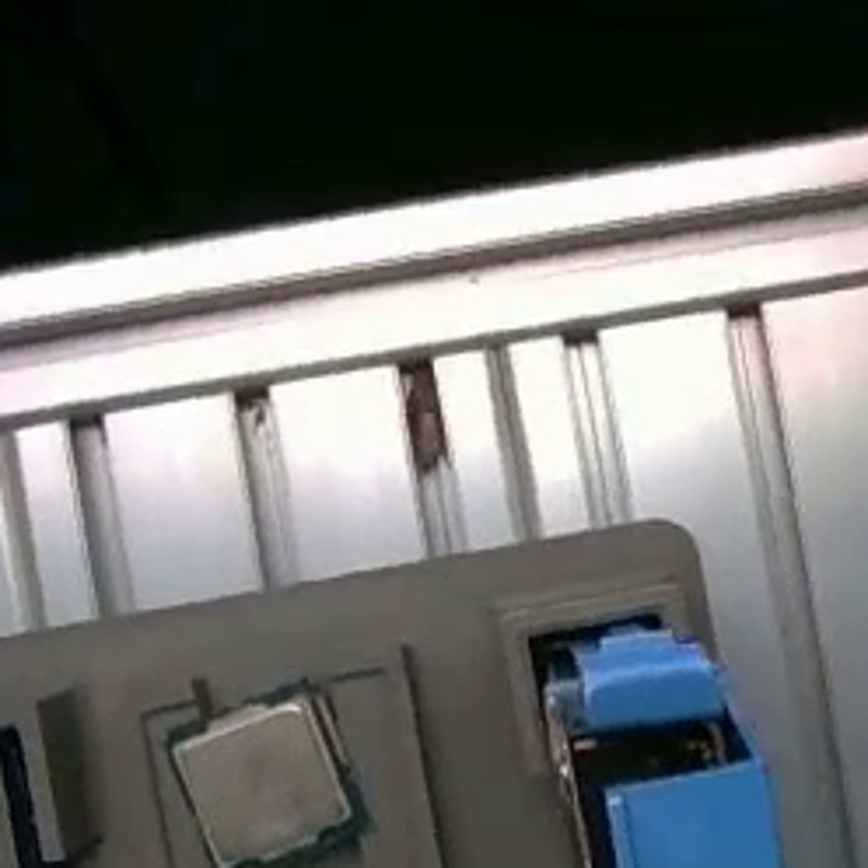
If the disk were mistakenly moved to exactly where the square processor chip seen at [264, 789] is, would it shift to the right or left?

Left

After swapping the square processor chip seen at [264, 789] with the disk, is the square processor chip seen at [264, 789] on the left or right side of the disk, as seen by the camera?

Right

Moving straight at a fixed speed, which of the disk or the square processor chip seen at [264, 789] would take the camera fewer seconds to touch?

The disk

